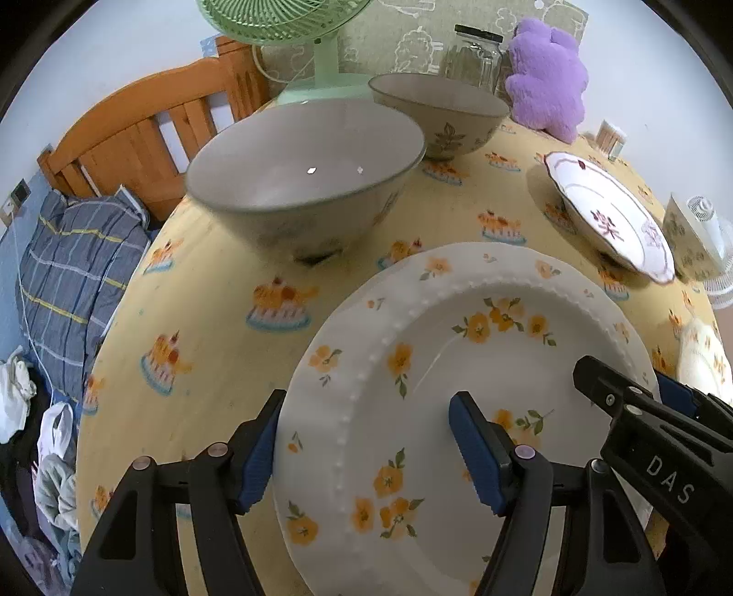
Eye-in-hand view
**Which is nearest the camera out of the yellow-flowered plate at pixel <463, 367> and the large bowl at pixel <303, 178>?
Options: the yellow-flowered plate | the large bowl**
the yellow-flowered plate

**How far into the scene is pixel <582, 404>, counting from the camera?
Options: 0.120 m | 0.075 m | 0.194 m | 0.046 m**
0.120 m

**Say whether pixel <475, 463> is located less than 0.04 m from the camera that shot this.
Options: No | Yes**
No

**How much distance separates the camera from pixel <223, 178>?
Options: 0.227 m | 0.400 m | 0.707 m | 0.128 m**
0.128 m

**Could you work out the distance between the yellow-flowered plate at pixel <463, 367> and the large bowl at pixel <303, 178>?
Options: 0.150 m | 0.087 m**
0.150 m

